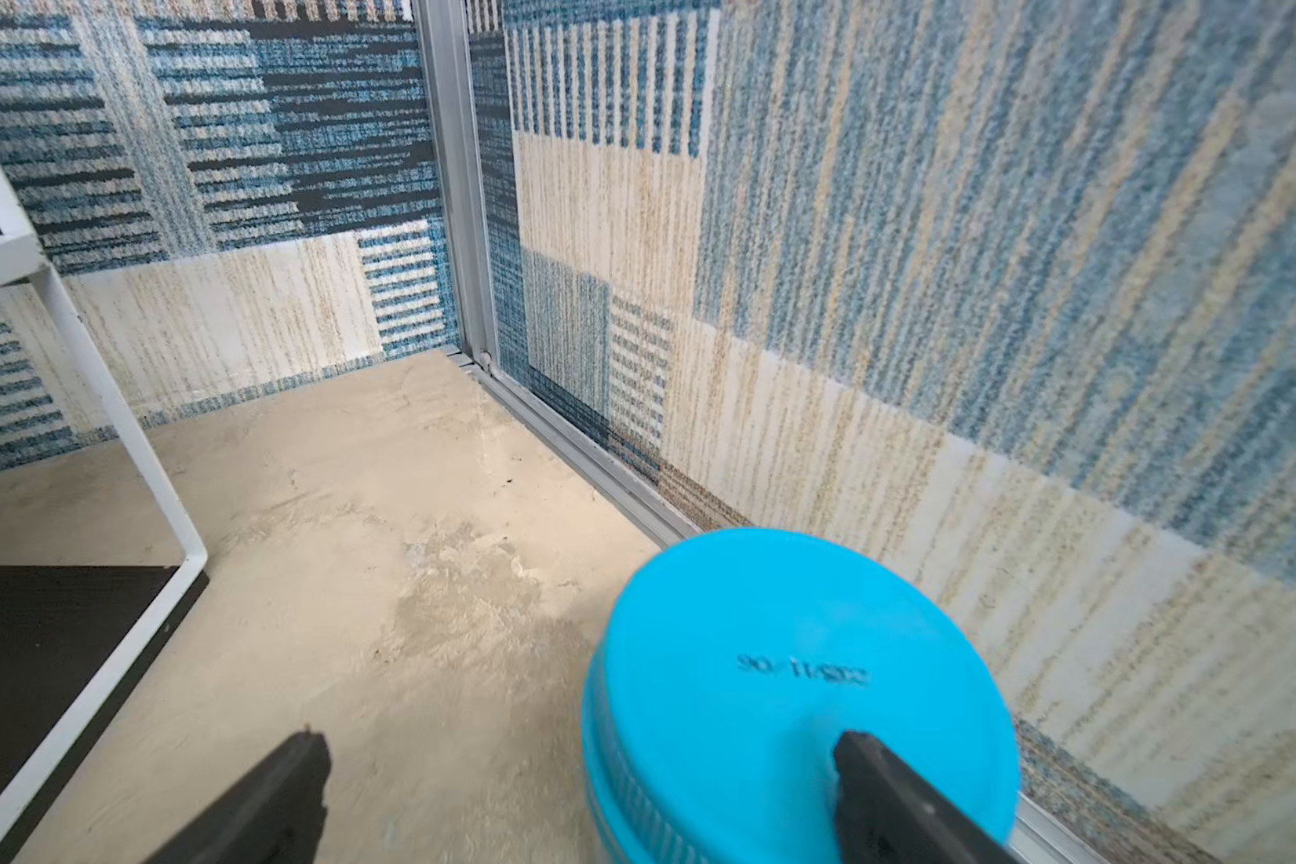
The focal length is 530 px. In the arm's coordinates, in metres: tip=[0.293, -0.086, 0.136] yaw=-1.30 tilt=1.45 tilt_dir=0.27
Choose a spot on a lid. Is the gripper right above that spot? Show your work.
Lid: at (798, 651)
Spot straight below the gripper: below the image
Gap right in the image ≈ 0.050 m
Gap up in the image ≈ 0.030 m
Image right, in the arm's axes = (cos(yaw), sin(yaw)) = (cos(-1.30), sin(-1.30)) = (0.267, -0.964)
Image up, in the arm's axes = (-sin(yaw), cos(yaw)) = (0.964, 0.267)
Move = gap right × image right + gap up × image up = 0.050 × (0.267, -0.964) + 0.030 × (0.964, 0.267) = (0.042, -0.040) m
Target = tip + move = (0.293, -0.086) + (0.042, -0.040) = (0.335, -0.126) m
Length of the move = √(0.042² + (-0.040)²) = 0.058 m
Lined up (within 0.02 m)? 0.058 ≥ 0.02, so no
